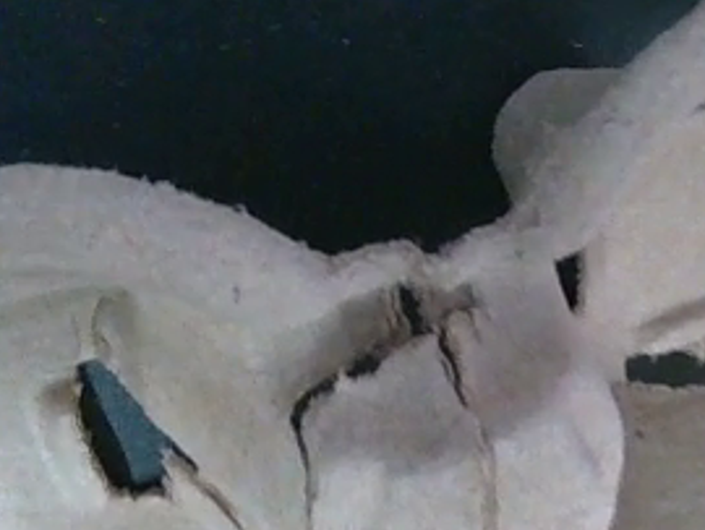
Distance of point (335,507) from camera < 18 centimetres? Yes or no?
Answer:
Yes.
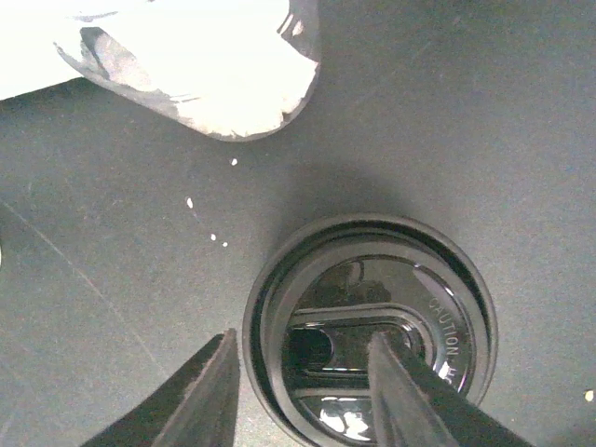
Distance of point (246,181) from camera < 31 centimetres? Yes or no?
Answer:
Yes.
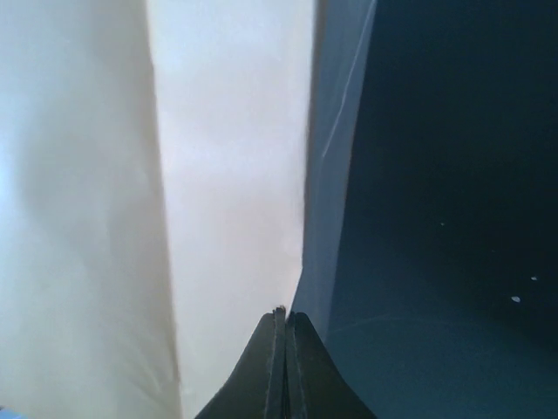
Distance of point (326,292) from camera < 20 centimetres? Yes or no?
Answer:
No.
